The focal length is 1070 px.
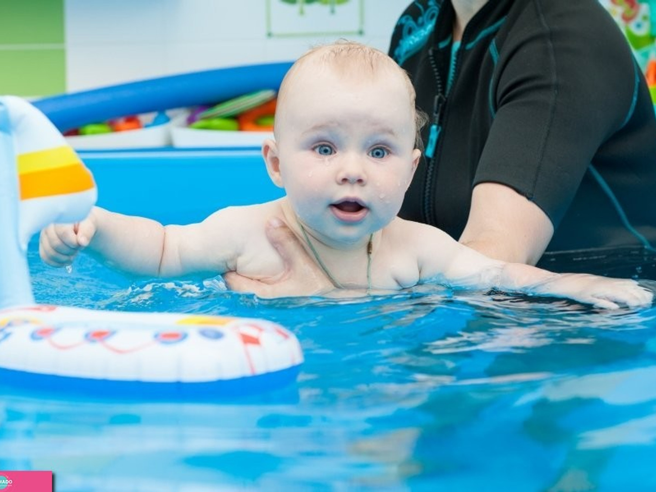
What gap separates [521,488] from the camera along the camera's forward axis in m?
0.92

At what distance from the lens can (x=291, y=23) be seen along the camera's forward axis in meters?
4.54

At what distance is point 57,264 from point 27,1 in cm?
353

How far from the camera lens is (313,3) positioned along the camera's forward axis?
178 inches

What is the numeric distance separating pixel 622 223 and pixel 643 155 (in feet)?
0.46

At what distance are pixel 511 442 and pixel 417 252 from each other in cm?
75

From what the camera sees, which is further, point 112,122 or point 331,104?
point 112,122

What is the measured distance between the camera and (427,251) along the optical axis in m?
1.72

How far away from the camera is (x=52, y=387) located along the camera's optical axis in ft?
3.36

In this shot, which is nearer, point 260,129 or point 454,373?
point 454,373

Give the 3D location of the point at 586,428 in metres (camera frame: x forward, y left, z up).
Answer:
(1.03, -0.25, -0.18)

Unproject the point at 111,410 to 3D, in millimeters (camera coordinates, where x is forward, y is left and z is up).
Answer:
(1005, 205, -156)

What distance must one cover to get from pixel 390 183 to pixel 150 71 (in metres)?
3.34

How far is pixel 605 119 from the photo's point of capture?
1.96 metres

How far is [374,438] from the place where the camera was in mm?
965

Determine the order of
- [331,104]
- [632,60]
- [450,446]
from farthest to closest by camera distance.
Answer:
[632,60], [331,104], [450,446]

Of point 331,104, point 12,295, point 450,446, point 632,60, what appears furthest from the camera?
point 632,60

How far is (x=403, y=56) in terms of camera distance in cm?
246

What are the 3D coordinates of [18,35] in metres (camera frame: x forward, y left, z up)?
(4.66, 1.36, 0.92)

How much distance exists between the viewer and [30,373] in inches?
39.8

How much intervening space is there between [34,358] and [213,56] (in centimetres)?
375

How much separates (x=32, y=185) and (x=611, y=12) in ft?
12.0

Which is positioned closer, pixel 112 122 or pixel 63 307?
pixel 63 307
